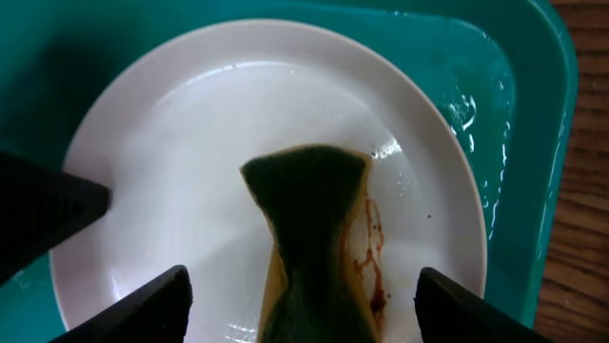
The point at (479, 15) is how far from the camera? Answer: 13.1 cm
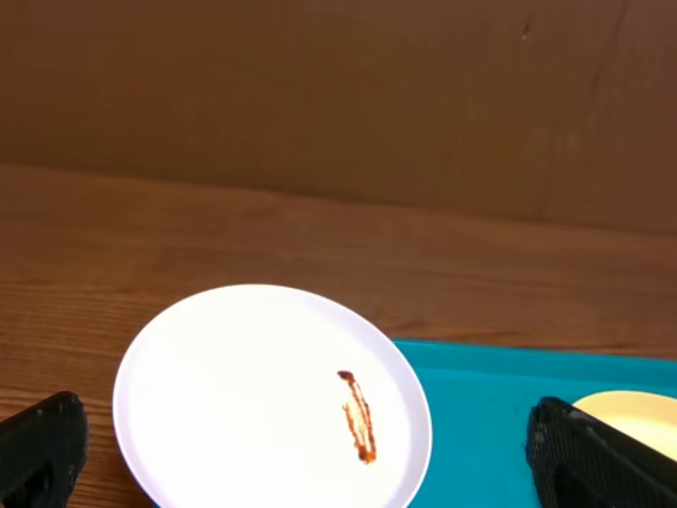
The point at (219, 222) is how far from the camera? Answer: 52.0 cm
